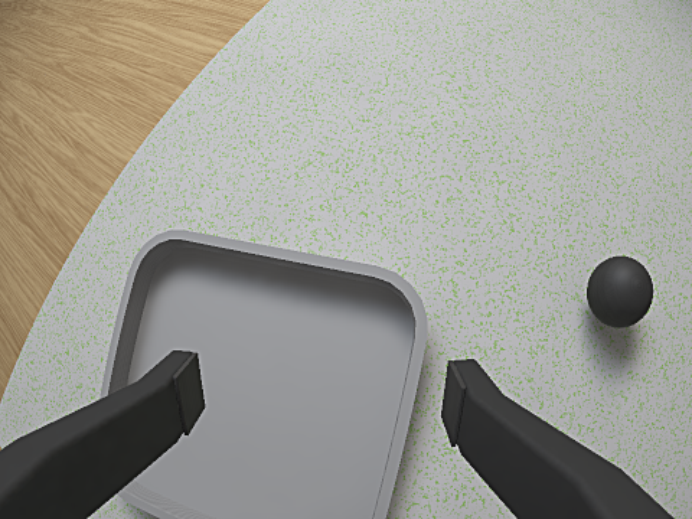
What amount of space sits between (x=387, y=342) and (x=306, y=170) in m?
0.147

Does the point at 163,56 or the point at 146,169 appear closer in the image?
the point at 146,169

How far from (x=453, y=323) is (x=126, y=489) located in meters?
0.280

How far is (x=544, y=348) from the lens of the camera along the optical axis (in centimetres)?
25.5

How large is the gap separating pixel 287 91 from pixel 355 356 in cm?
23.6

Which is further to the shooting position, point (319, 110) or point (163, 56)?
point (163, 56)

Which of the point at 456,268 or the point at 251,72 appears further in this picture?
the point at 251,72

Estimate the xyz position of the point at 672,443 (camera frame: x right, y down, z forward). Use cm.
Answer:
(26.1, 14.8, 21.9)

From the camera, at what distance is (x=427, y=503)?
238 mm

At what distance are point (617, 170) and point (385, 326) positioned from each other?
0.240 m

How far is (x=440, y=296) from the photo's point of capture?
274mm

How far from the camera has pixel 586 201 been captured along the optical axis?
278 mm

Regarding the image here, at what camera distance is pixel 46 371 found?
11.62 inches

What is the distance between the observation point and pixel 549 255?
0.271m

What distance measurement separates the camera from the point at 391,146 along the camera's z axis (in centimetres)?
30.8

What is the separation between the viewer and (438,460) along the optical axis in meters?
0.245

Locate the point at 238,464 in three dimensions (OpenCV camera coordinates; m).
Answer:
(-0.078, 0.149, 0.256)
